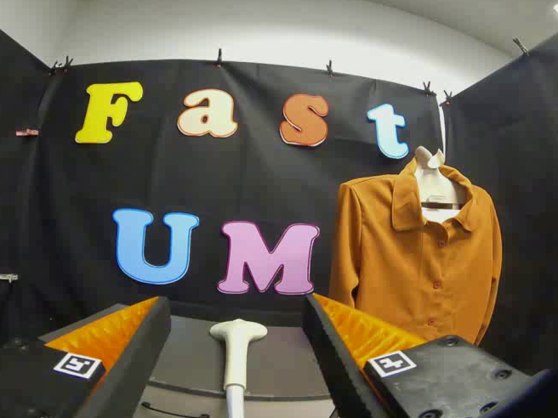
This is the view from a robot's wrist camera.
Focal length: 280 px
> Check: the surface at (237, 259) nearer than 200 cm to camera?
yes
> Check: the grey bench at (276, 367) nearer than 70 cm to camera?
yes
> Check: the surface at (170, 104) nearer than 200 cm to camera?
yes
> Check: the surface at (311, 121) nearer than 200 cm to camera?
yes
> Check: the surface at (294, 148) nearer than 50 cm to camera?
no
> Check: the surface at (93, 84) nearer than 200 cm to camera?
yes
